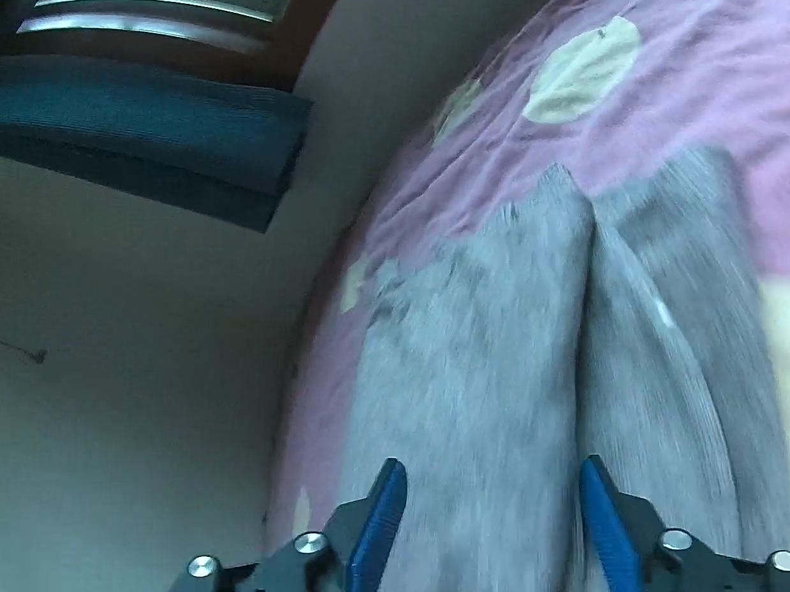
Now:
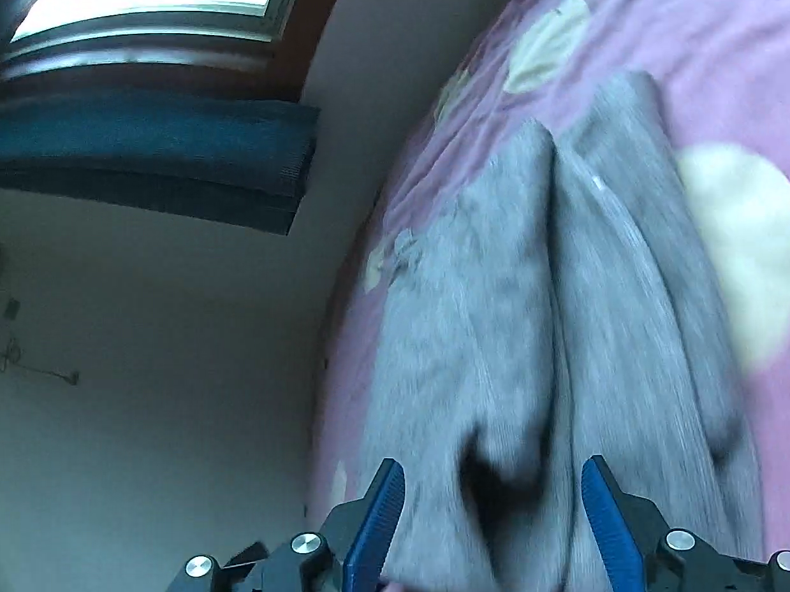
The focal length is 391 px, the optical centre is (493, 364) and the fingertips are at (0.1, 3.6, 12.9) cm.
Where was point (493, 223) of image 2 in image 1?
[506, 307]
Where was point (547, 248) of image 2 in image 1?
[575, 366]
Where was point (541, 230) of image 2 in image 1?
[571, 340]
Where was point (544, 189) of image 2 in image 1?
[580, 286]
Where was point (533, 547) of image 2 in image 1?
out of view
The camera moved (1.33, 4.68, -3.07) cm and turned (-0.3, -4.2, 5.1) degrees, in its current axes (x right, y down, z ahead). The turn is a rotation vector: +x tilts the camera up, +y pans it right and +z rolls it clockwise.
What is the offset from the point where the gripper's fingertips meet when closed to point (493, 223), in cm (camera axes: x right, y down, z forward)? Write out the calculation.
Match in image 1: (506, 307)
Lens distortion: too large to triangulate
Depth ≈ 19.3 cm
Right of the camera ≈ 0.0 cm
Down from the camera ≈ -7.3 cm
Offset = (right, down, depth) - fingertips = (0.0, -7.3, 19.3) - (0.1, 3.6, 12.9) = (-0.1, -10.9, 6.4) cm
Between the fingers? no
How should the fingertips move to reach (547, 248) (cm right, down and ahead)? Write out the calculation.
Match in image 1: (575, 366)
Lens distortion: small
Without the rotation = (575, 366) rotated by (0.3, 4.2, -5.1) degrees = (605, 355)
Parallax in y = 355 - 248 = 107 px
Pixels from centre = 355 - 364 = -9 px
Depth = (focal length * move down - pixels from centre * move ahead) / parallax = (391 * 4.68 - (-9) * (-3.07)) / 107 = (1829.88 - 27.63) / 107 = 1802.25 / 107 = 16.8 cm
Right of the camera ≈ 2.4 cm
Down from the camera ≈ -5.2 cm
Offset = (right, down, depth) - fingertips = (2.4, -5.2, 16.8) - (0.1, 3.6, 12.9) = (2.3, -8.8, 3.9) cm
Between the fingers? no
